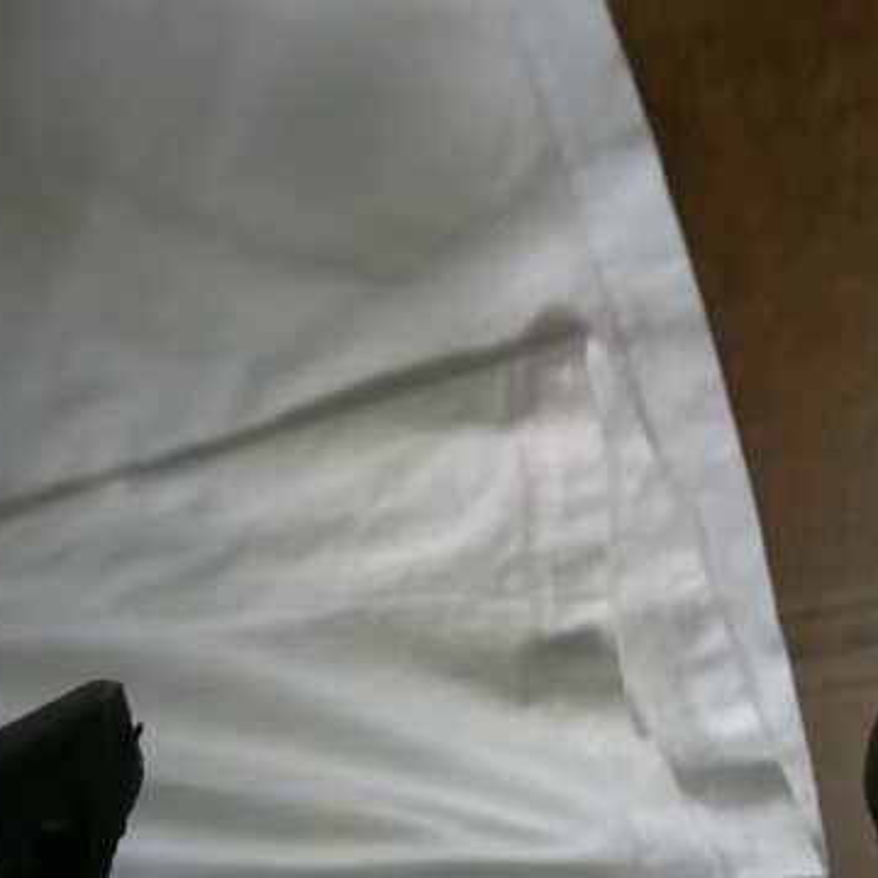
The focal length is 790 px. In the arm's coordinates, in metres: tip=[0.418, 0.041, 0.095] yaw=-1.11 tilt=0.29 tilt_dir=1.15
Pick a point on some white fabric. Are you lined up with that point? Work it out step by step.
White fabric: at (230, 423)
Where the gripper would land: (582, 493)
Offset right in the picture ≈ -0.094 m
Offset up in the picture ≈ 0.014 m
Picture right, in the arm's axes = (cos(yaw), sin(yaw)) = (cos(-1.11), sin(-1.11)) = (0.445, -0.896)
Picture up, in the arm's axes = (-sin(yaw), cos(yaw)) = (0.896, 0.445)
Move = offset right · picture right + offset up · picture up = -0.094 · (0.445, -0.896) + 0.014 · (0.896, 0.445) = (-0.029, 0.090) m
New position = tip + move = (0.418, 0.041) + (-0.029, 0.090) = (0.389, 0.131) m
Distance to move = √((-0.029)² + 0.090²) = 0.095 m
Lined up (within 0.02 m)? 0.095 ≥ 0.02, so no
